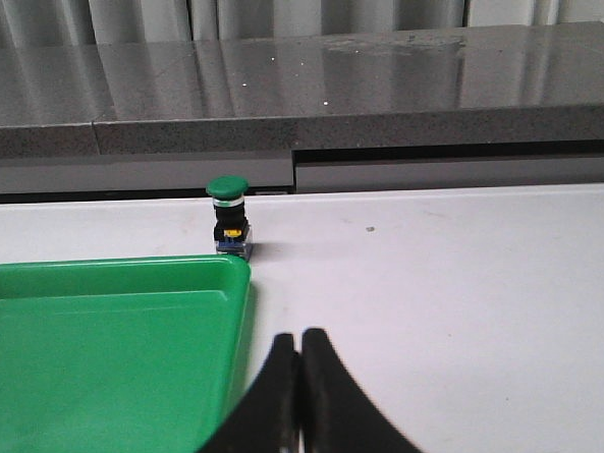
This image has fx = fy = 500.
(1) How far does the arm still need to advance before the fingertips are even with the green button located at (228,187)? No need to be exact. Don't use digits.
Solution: thirty-four centimetres
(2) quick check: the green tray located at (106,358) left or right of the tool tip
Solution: left
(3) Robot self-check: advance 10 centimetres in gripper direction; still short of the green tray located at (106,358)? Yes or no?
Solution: yes
